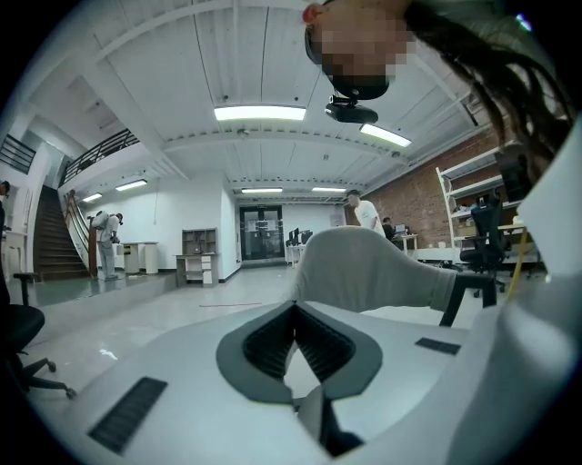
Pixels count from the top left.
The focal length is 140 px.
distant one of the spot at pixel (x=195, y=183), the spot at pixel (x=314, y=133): the spot at pixel (x=195, y=183)
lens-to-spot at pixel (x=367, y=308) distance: 0.34 meters
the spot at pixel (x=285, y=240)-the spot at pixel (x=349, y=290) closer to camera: the spot at pixel (x=349, y=290)
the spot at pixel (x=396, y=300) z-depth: 0.32 meters
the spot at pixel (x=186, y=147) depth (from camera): 1.96 meters
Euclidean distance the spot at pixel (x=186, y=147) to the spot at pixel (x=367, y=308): 3.31 meters
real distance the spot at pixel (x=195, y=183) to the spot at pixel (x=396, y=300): 4.24 meters
